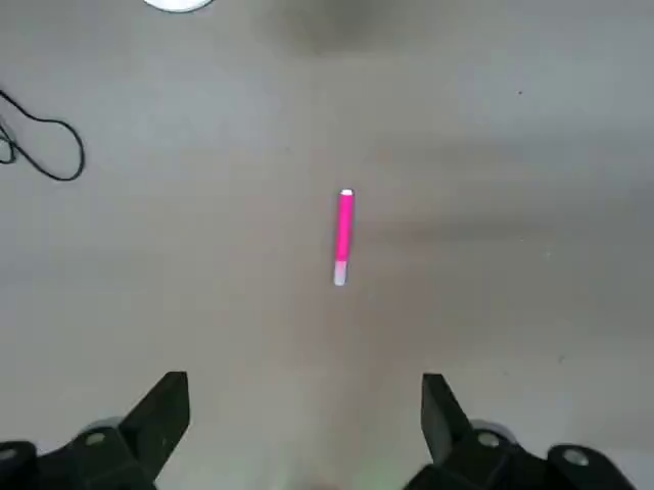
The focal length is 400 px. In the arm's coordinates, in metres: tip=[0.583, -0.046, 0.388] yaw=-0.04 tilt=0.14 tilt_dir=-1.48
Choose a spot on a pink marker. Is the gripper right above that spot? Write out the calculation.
Pink marker: at (345, 199)
Going straight down, the gripper lands at: (321, 210)
Offset right in the image ≈ 0.031 m
Offset up in the image ≈ 0.016 m
Image right, in the arm's axes = (cos(yaw), sin(yaw)) = (cos(-0.04), sin(-0.04)) = (0.999, -0.040)
Image up, in the arm's axes = (-sin(yaw), cos(yaw)) = (0.040, 0.999)
Move = offset right · image right + offset up · image up = 0.031 · (0.999, -0.040) + 0.016 · (0.040, 0.999) = (0.032, 0.015) m
Target = tip + move = (0.583, -0.046) + (0.032, 0.015) = (0.615, -0.031) m
Distance to move = √(0.032² + 0.015²) = 0.035 m
Lined up (within 0.02 m)? 0.035 ≥ 0.02, so no
